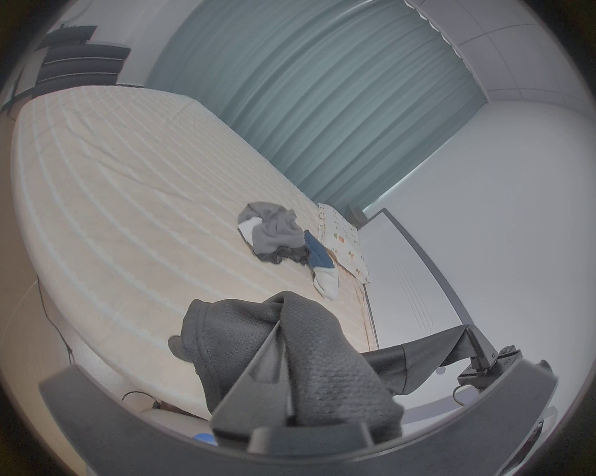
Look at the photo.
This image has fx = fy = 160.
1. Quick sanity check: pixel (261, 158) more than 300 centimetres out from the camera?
nope
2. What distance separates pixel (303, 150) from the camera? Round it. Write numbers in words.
one hundred forty-nine centimetres
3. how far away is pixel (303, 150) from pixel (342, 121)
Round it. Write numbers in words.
forty-eight centimetres
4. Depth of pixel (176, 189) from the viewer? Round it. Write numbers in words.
forty-two centimetres
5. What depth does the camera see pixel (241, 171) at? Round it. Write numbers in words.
eighty-one centimetres
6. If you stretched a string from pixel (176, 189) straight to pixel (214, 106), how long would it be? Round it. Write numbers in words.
one hundred sixty centimetres
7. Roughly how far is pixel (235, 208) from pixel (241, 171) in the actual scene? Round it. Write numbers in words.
thirty-three centimetres
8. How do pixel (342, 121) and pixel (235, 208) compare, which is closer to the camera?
pixel (235, 208)
